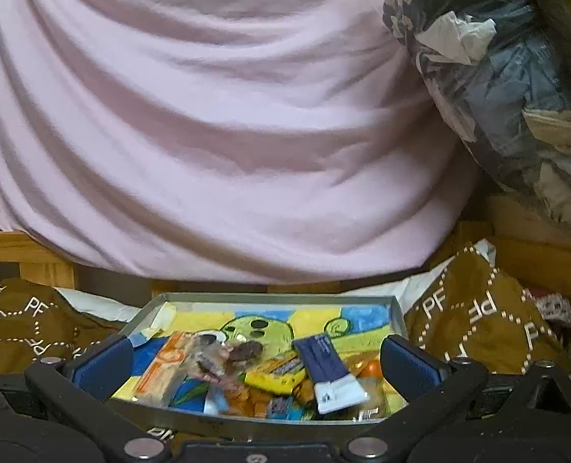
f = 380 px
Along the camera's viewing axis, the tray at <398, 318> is 454 mm out.
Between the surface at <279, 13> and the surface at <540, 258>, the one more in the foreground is the surface at <540, 258>.
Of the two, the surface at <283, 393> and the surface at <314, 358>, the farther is the surface at <314, 358>.
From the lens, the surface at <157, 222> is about 539 mm away.
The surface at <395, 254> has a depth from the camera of 578 mm.
